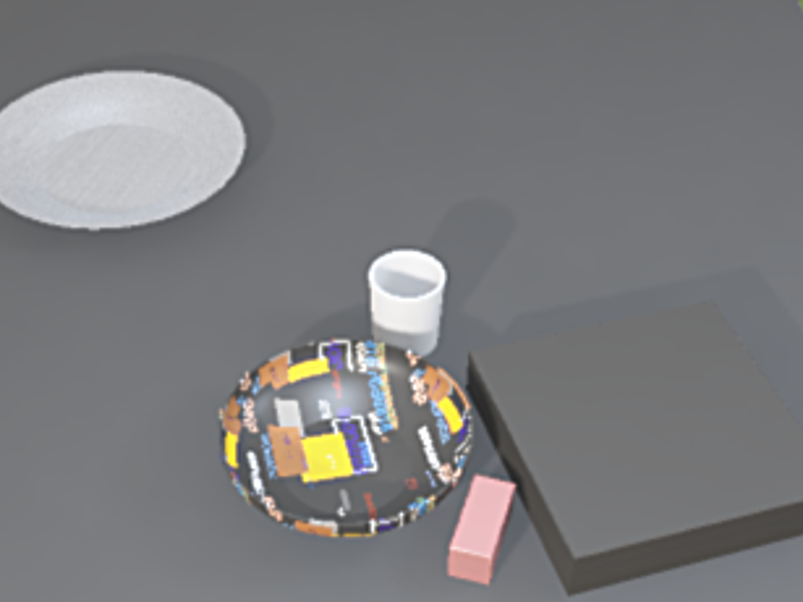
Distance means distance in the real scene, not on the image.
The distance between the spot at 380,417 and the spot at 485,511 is 111 millimetres.
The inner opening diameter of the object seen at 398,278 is 44 millimetres.
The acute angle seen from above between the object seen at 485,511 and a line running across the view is 73°.
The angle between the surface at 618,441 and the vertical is 90°.
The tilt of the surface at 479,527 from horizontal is 0°.
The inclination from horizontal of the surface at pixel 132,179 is 0°.
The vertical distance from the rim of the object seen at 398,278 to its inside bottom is 50 millimetres.
